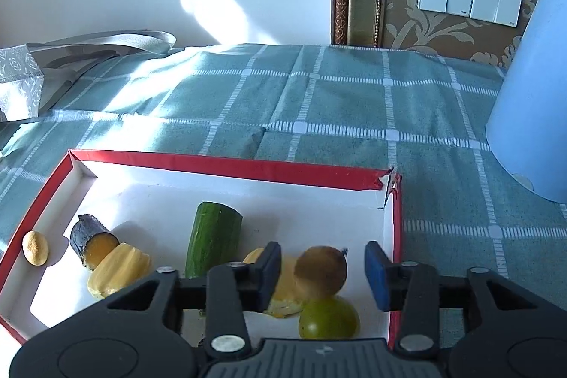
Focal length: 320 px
will need to grip the brown kiwi @ [320, 273], how wide is it
[cm] around 2.3 cm
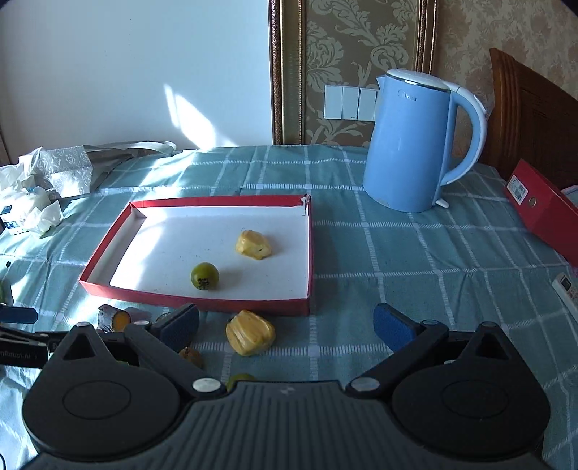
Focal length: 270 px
will need to grip the green tomato @ [203, 274], how wide is it
[cm] around 3.4 cm
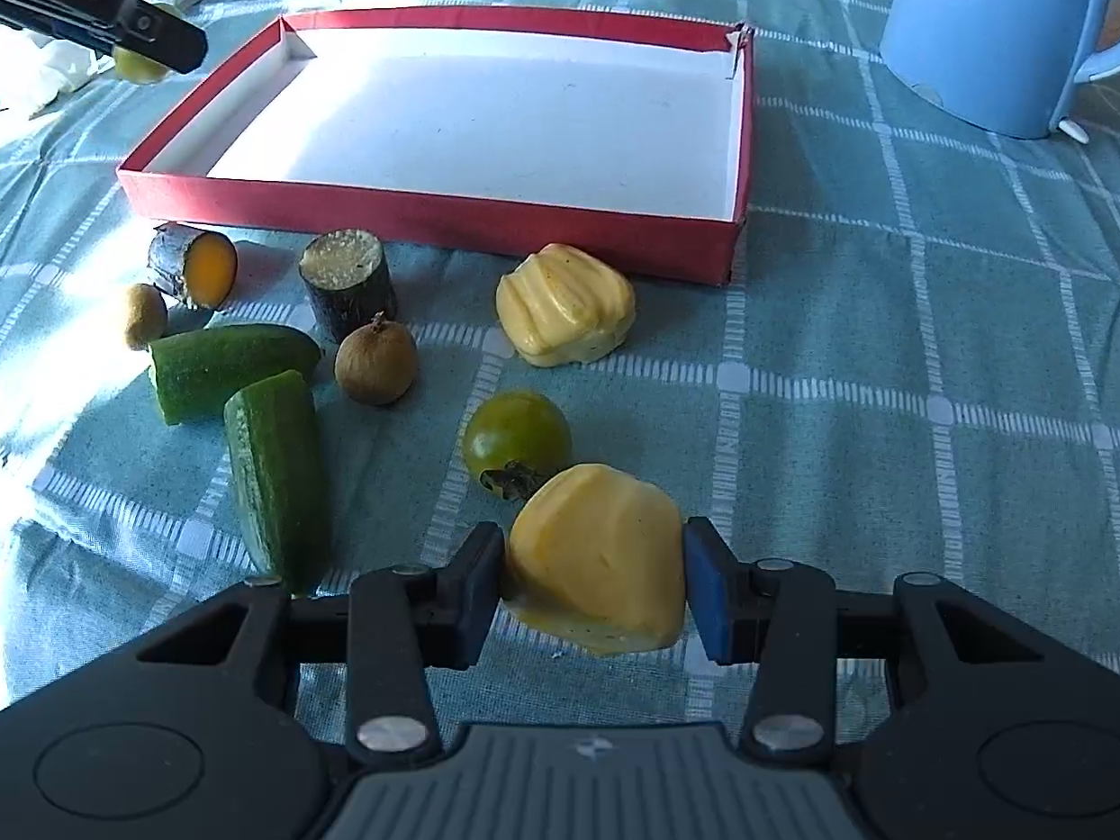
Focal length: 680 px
will need to grip the brown round fruit @ [374, 365], how wide is it
[cm] around 3.2 cm
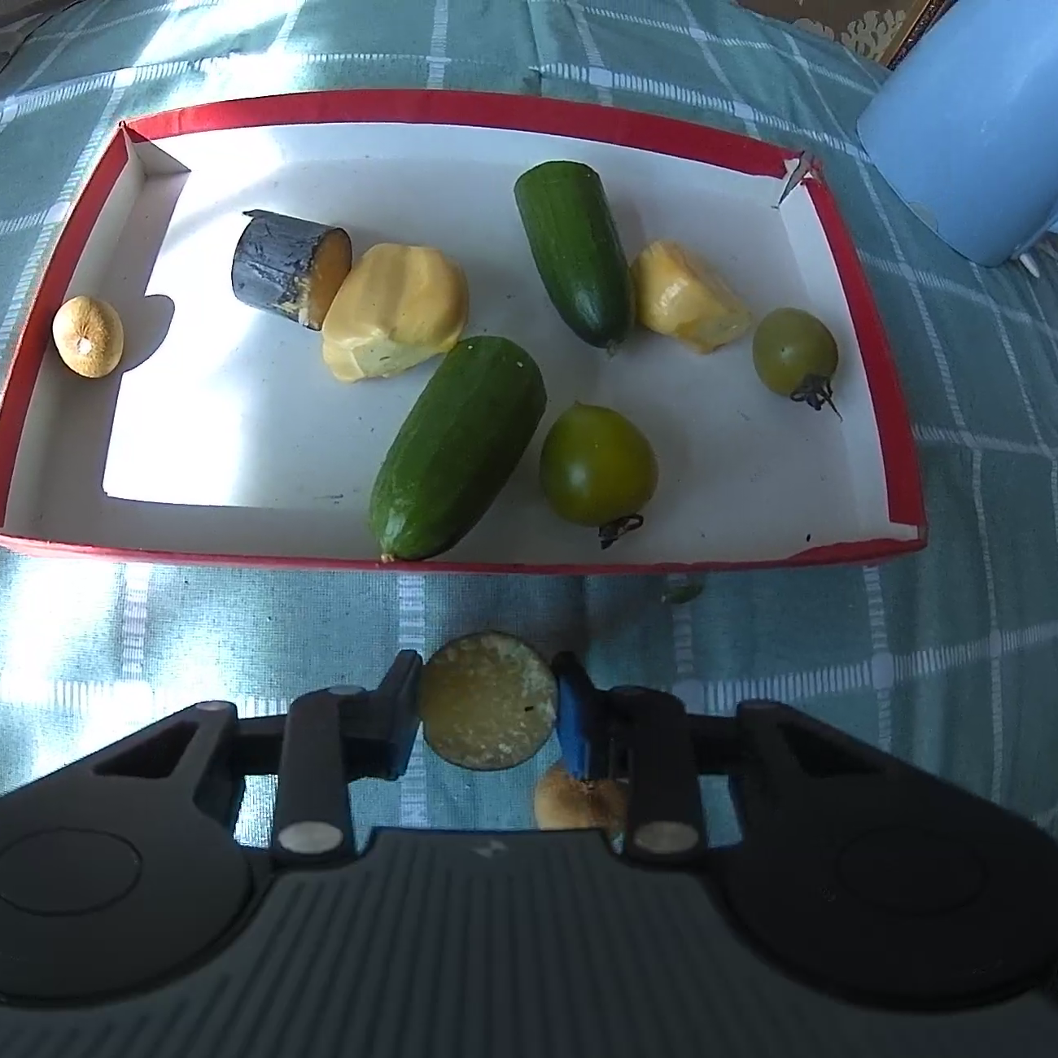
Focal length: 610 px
will need to grip the cucumber @ [474, 417], how wide is it
[cm] around 3.1 cm
